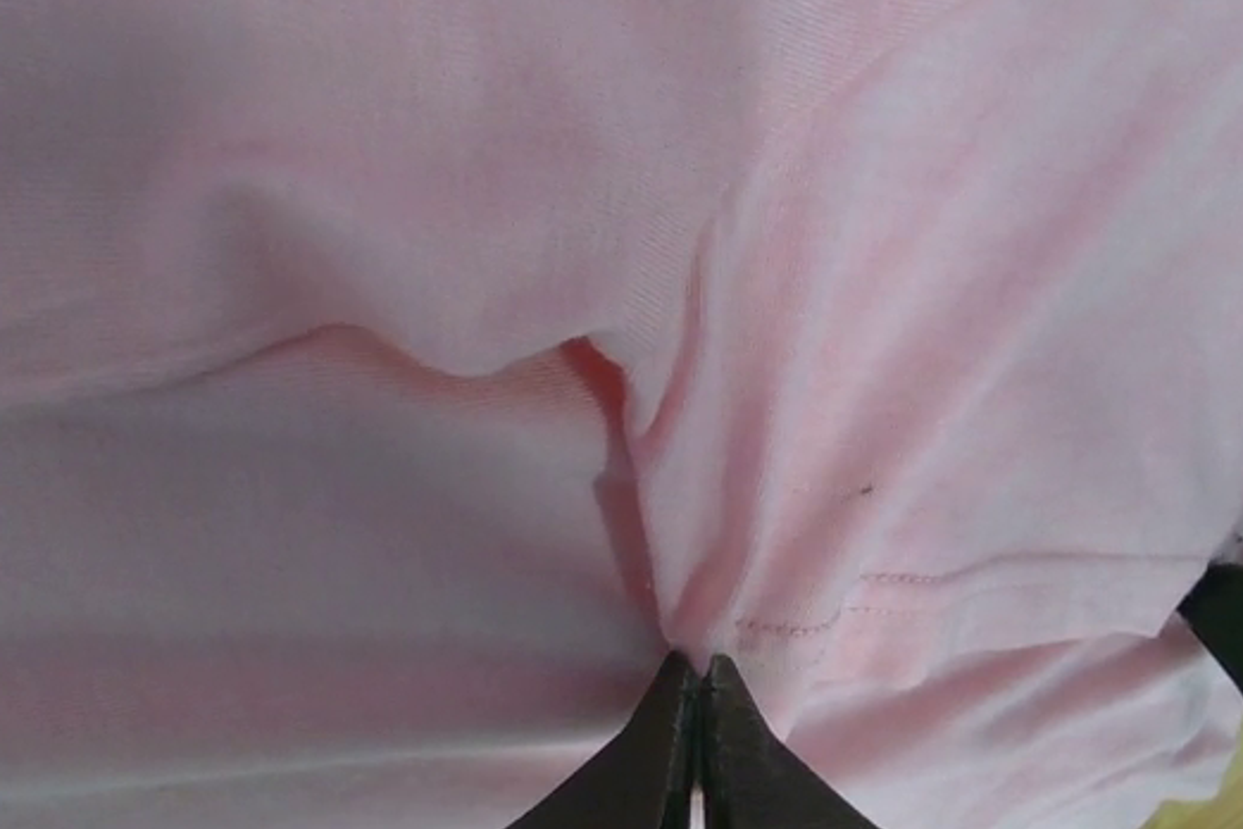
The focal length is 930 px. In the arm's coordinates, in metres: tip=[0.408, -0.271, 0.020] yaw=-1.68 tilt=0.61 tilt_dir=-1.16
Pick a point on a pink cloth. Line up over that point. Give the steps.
Pink cloth: pixel (432, 346)
Spot straight below the gripper: (682, 660)
Offset right in the image ≈ -0.033 m
Offset up in the image ≈ 0.060 m
Image right, in the arm's axes = (cos(yaw), sin(yaw)) = (cos(-1.68), sin(-1.68)) = (-0.109, -0.994)
Image up, in the arm's axes = (-sin(yaw), cos(yaw)) = (0.994, -0.109)
Move = offset right * image right + offset up * image up = -0.033 * (-0.109, -0.994) + 0.060 * (0.994, -0.109) = (0.063, 0.026) m
Target = tip + move = (0.408, -0.271) + (0.063, 0.026) = (0.471, -0.245) m
Distance to move = sqrt(0.063^2 + 0.026^2) = 0.068 m
Lined up to begin with (within 0.02 m)? 0.068 >= 0.02, so no
